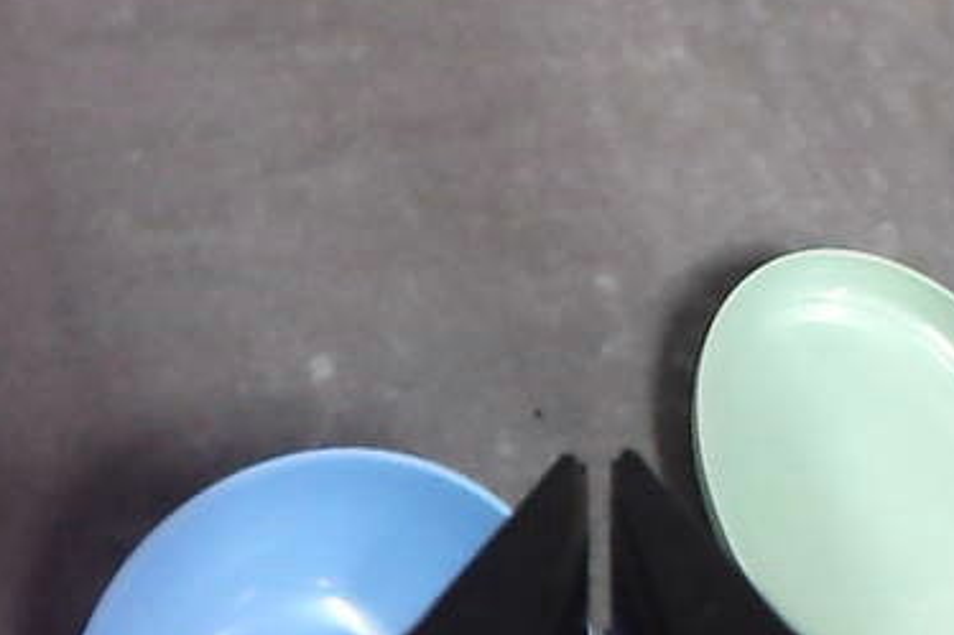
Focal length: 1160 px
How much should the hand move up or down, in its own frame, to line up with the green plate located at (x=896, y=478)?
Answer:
down: 0.196 meters
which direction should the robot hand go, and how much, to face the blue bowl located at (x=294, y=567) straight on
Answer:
left: 0.089 meters, down: 0.143 meters
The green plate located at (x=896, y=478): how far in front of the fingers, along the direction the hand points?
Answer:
0.299 meters
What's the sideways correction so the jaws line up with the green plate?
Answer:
right: 0.119 meters
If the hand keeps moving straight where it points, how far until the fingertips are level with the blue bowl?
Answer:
0.172 meters
